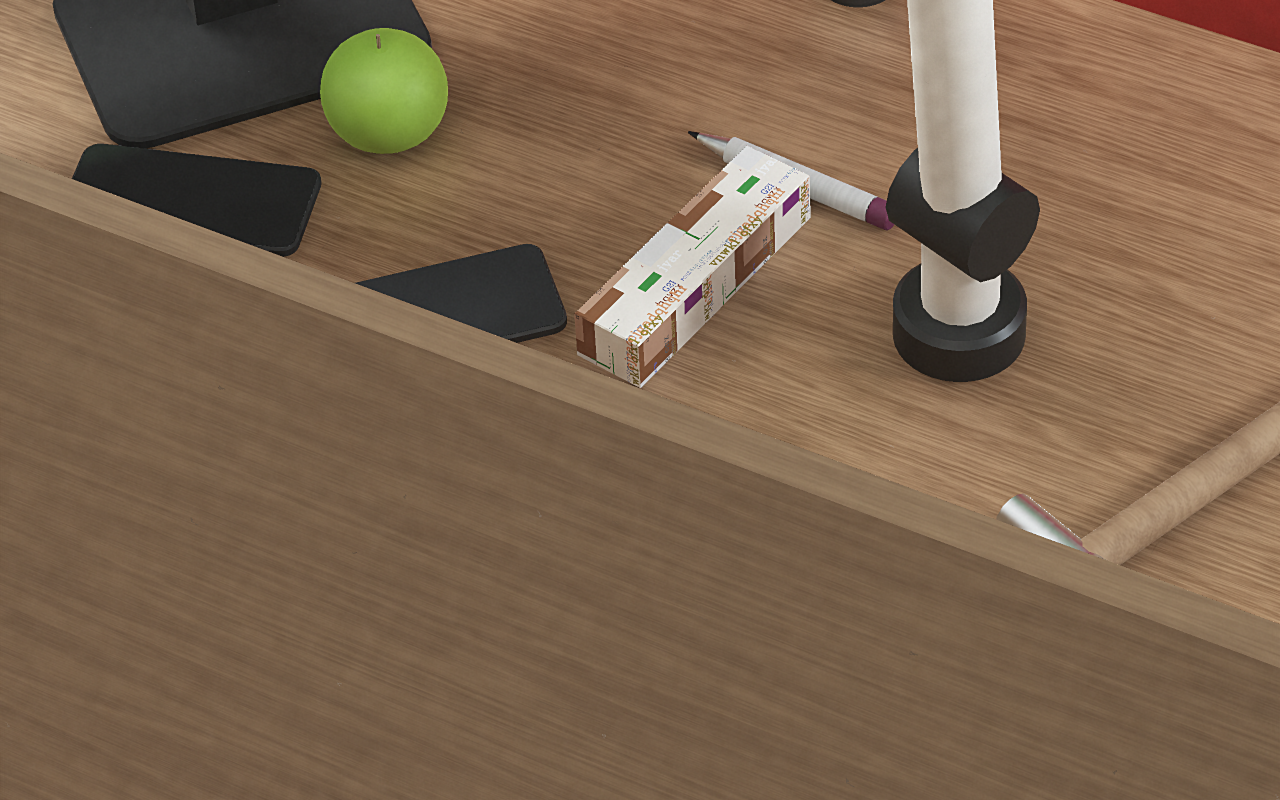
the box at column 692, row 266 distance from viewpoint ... 244cm.
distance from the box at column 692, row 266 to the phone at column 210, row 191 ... 32cm.
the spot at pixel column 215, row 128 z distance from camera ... 259cm.
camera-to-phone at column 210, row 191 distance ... 254cm.
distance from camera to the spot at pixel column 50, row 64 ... 264cm.
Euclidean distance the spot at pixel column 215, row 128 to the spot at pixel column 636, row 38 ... 28cm.
